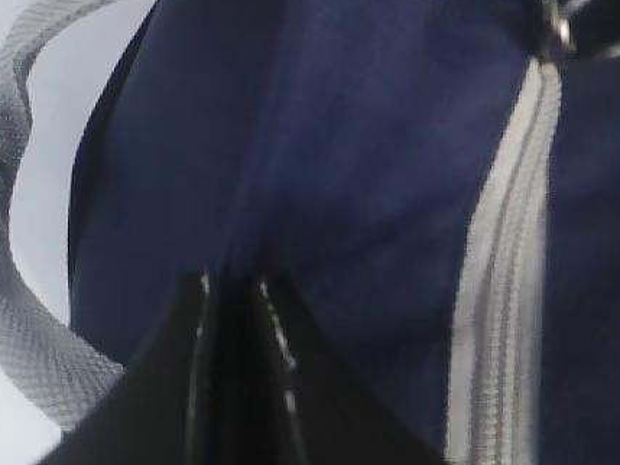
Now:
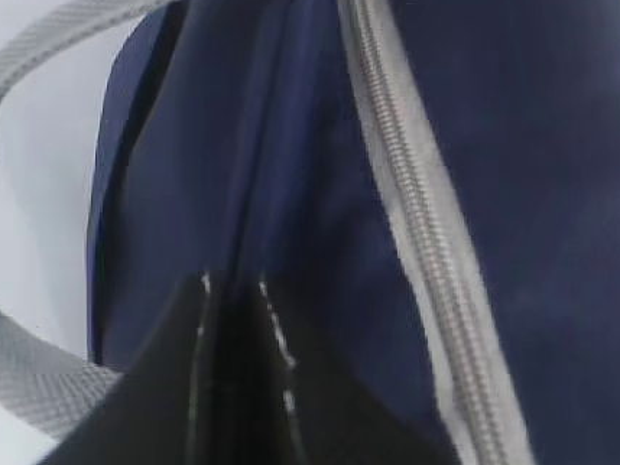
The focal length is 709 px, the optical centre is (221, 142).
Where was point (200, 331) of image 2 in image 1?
on the gripper
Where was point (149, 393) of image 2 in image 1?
on the gripper
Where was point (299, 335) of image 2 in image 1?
on the gripper
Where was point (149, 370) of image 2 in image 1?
on the gripper
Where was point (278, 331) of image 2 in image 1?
on the gripper
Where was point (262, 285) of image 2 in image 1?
on the gripper
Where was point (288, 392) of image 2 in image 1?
on the gripper
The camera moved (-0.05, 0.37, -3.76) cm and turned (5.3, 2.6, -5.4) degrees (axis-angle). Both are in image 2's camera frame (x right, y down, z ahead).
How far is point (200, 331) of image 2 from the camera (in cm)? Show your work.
Match in image 1: it moves with the camera, so can't triangulate
Depth by eye ≈ 9.6 cm
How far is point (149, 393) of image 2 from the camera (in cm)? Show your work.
Match in image 1: it moves with the camera, so can't triangulate
Depth by eye ≈ 8.1 cm
